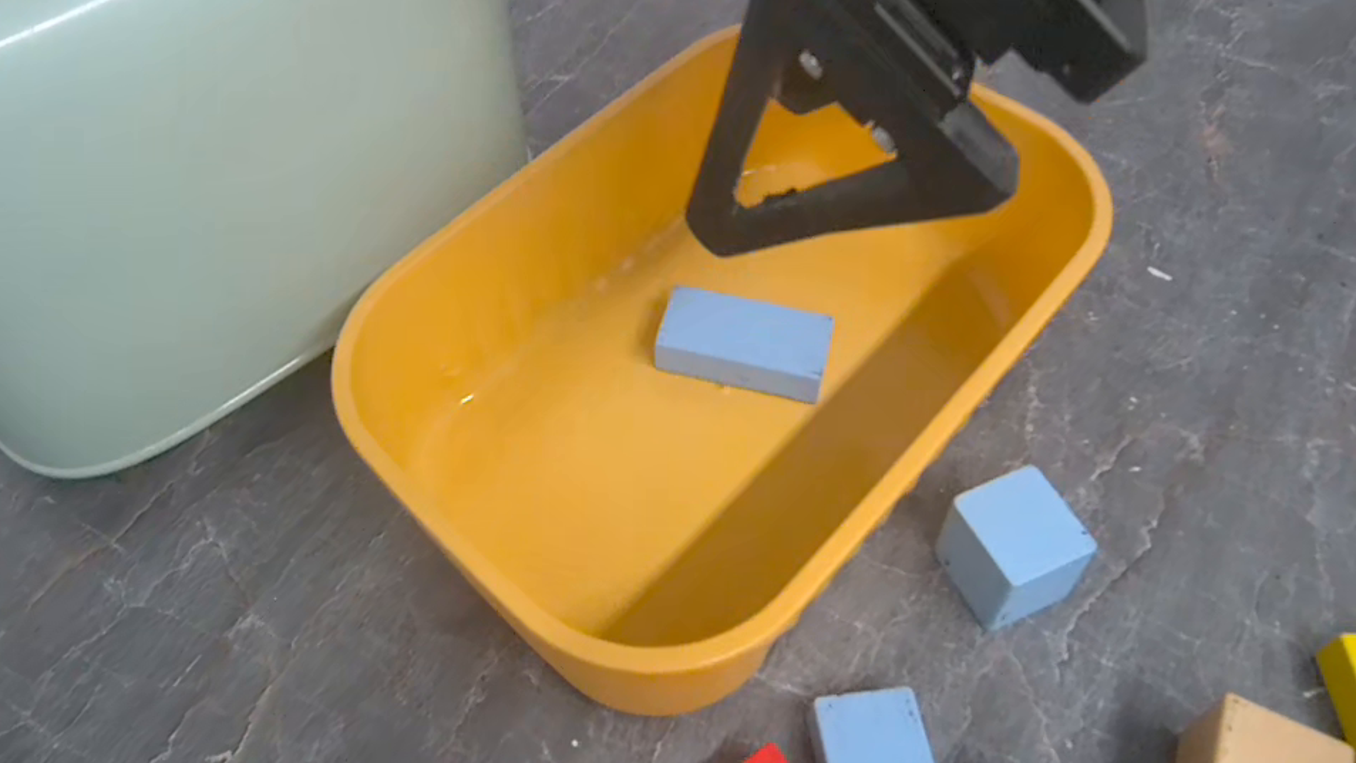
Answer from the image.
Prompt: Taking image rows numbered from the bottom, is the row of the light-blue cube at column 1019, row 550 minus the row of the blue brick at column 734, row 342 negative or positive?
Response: Negative.

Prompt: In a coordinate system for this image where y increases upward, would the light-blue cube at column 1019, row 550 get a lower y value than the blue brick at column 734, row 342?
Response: Yes.

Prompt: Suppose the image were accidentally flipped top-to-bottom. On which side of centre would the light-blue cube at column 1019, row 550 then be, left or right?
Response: Right.

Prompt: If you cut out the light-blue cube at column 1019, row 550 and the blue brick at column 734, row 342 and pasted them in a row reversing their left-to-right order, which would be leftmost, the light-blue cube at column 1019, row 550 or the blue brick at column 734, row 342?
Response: The light-blue cube.

